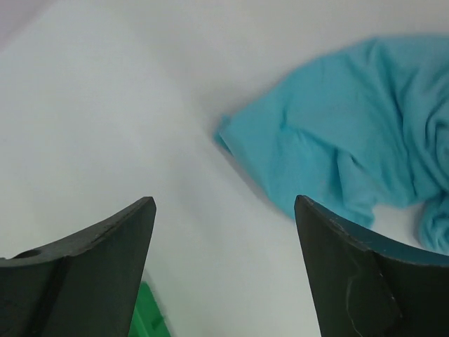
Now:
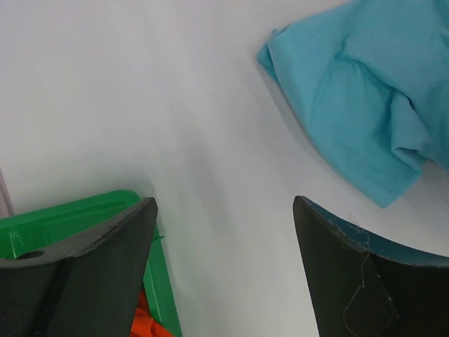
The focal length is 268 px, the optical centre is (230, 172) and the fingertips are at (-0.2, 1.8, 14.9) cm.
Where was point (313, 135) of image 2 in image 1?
[276, 201]
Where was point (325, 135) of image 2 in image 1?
[285, 198]
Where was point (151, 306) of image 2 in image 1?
out of view
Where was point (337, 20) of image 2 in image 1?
[275, 98]
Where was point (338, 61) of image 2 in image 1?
[283, 131]
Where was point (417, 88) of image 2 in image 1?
[355, 144]
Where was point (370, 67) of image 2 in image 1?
[312, 133]
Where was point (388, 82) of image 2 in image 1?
[330, 144]
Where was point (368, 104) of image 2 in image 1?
[317, 165]
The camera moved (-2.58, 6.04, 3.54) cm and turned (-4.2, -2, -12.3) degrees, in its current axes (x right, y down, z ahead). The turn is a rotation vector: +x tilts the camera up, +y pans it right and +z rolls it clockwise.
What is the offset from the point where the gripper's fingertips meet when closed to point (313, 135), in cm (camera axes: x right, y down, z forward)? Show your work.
Match in image 1: (276, 201)
Lens distortion: small
Without the rotation = (276, 201) rotated by (4.2, 2, 12.3) degrees = (280, 192)
Shift in y = 192 − 135 = 57 px
Pixels from centre = 192 − 172 = 20 px
Depth = (focal length × move down − pixels from centre × move ahead) / shift = (268 × 6.04 − 20 × 3.54) / 57 = (1618.72 − 70.8) / 57 = 1547.92 / 57 = 27.2 cm
Right of the camera = (x − centre x) × depth / focal length = (313 − 230) × 27.2 / 268 = 8.4 cm
Down from the camera = (y − centre y) × depth / focal length = (135 − 172) × 27.2 / 268 = -3.8 cm
From the fingertips = (right, down, depth) − fingertips = (8.4, -3.8, 27.2) − (-0.2, 1.8, 14.9) = (8.6, -5.6, 12.3) cm
Between the fingers? no
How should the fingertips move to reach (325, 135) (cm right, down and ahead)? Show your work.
Match in image 1: (285, 198)
Lens distortion: small
Without the rotation = (285, 198) rotated by (4.2, 2, 12.3) degrees = (290, 191)
Shift in y = 191 − 135 = 56 px
Pixels from centre = 191 − 172 = 19 px
Depth = (focal length × move down − pixels from centre × move ahead) / shift = (268 × 6.04 − 19 × 3.54) / 56 = (1618.72 − 67.26) / 56 = 1551.46 / 56 = 27.7 cm
Right of the camera = (x − centre x) × depth / focal length = (325 − 230) × 27.7 / 268 = 9.8 cm
Down from the camera = (y − centre y) × depth / focal length = (135 − 172) × 27.7 / 268 = -3.8 cm
From the fingertips = (right, down, depth) − fingertips = (9.8, -3.8, 27.7) − (-0.2, 1.8, 14.9) = (10.0, -5.6, 12.8) cm
Between the fingers? no
